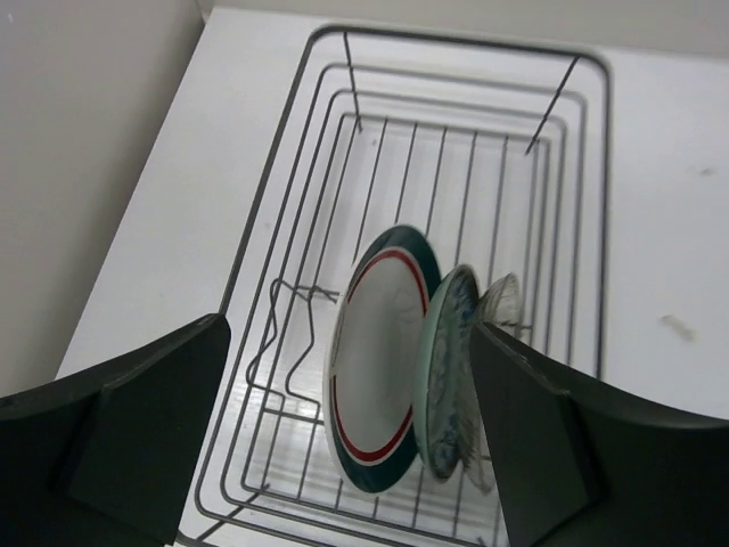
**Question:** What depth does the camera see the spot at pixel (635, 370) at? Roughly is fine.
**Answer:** 38 cm.

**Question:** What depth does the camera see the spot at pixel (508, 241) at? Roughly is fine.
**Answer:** 43 cm.

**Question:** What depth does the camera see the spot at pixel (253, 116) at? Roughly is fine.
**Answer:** 49 cm.

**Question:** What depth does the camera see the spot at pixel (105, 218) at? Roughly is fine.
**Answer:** 47 cm.

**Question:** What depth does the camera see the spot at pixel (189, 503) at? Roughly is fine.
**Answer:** 37 cm.

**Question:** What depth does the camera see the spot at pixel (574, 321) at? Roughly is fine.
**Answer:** 40 cm.

